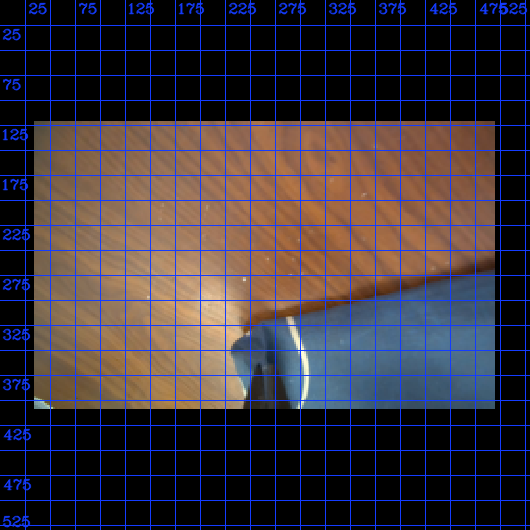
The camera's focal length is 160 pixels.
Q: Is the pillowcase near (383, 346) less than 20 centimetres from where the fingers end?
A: yep
